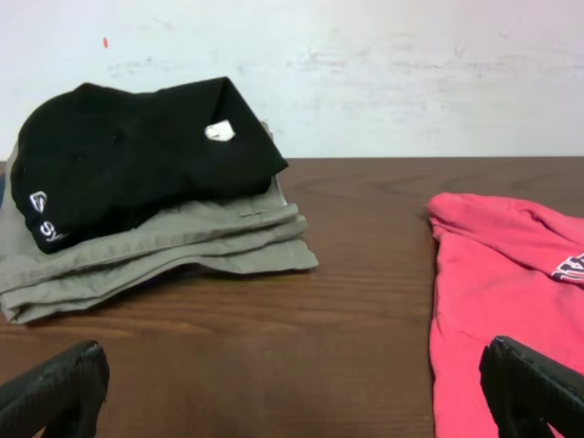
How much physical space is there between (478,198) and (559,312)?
14.9 cm

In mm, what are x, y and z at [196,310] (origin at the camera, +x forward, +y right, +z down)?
(335, -81, 78)

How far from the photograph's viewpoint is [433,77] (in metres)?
0.561

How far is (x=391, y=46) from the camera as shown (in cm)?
53.7

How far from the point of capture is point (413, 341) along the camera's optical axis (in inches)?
12.22

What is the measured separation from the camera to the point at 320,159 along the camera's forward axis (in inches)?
24.07

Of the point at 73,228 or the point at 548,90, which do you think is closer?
the point at 73,228

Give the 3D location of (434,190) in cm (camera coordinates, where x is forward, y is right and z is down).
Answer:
(52.9, 19.2, -3.8)

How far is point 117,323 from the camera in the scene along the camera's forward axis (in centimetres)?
32.2

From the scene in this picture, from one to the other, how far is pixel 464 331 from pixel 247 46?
434 mm

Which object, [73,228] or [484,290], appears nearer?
[73,228]

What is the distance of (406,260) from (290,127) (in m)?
0.288

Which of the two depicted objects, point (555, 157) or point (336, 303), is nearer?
point (336, 303)

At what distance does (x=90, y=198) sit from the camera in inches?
12.28

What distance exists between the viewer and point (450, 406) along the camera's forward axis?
261 mm

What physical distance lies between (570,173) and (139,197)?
606mm

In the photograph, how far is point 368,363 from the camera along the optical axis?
0.293m

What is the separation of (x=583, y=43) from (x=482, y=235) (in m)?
0.357

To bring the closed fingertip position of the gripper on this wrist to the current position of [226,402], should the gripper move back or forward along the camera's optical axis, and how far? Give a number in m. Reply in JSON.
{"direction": "forward", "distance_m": 0.169}

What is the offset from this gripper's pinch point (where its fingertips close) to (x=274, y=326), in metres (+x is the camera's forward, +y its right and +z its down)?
(0.227, -0.014, 0.054)

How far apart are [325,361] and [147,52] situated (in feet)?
1.509

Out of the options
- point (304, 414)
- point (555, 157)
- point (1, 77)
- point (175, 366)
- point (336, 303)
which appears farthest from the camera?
point (555, 157)

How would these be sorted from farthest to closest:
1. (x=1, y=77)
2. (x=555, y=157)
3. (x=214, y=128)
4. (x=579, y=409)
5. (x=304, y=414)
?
(x=555, y=157)
(x=1, y=77)
(x=214, y=128)
(x=304, y=414)
(x=579, y=409)

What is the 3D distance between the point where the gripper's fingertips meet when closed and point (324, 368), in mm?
208

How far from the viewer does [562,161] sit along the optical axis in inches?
24.43

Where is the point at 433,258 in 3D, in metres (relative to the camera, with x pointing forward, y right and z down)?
(0.403, 0.145, 0.041)

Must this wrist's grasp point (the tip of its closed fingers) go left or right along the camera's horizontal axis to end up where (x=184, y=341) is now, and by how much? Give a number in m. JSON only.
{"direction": "left", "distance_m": 0.084}
